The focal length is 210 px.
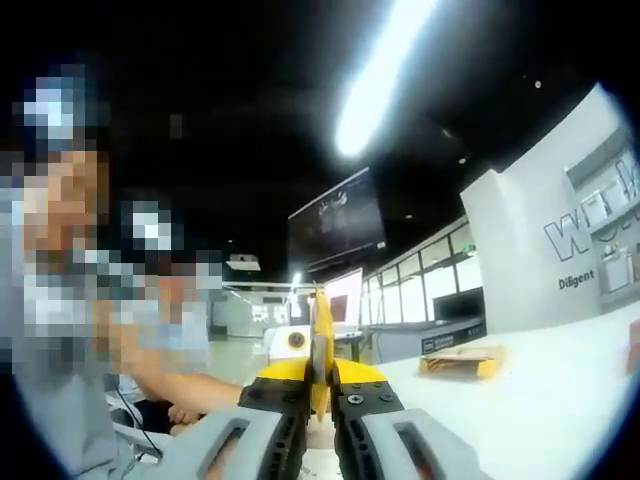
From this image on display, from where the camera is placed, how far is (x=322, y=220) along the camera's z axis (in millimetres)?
967

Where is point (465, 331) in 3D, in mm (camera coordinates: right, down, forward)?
(1804, 897, 2113)

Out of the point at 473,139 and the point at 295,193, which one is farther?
the point at 295,193

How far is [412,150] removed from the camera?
215.2 cm

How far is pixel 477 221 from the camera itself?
7.501 ft

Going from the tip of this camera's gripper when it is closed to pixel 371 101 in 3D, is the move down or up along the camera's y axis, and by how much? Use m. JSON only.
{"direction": "up", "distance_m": 1.385}

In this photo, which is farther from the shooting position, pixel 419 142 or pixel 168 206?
pixel 168 206

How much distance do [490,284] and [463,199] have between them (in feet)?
4.24

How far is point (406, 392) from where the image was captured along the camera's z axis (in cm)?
37.7

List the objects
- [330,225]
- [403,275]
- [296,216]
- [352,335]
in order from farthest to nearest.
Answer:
[403,275] → [296,216] → [330,225] → [352,335]

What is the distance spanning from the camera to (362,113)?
147.7cm

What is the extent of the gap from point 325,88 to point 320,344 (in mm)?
2161

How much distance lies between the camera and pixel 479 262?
7.433ft

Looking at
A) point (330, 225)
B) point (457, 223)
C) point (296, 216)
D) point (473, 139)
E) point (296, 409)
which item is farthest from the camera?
point (457, 223)

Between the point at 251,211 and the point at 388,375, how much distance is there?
3.15 metres

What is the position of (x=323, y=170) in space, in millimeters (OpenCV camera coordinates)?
(15, -1144, 2521)

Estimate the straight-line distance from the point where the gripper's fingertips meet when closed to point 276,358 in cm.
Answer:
16.5

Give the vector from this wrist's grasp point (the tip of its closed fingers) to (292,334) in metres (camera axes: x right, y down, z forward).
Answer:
(-0.052, 0.047, 0.151)

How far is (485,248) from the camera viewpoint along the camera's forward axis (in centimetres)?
216.6

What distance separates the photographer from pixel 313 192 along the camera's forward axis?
2.88 meters

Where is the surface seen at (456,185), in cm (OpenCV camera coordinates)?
(203.9, -114.0, 260.0)

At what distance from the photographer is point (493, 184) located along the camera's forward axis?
6.359 ft

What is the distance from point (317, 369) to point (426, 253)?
4.88 m

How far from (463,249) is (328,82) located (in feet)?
11.30

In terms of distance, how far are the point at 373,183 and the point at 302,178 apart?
2.04 m

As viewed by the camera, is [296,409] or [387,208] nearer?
[296,409]

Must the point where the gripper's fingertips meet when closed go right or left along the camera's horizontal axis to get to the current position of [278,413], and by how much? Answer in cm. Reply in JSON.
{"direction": "left", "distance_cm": 2.6}
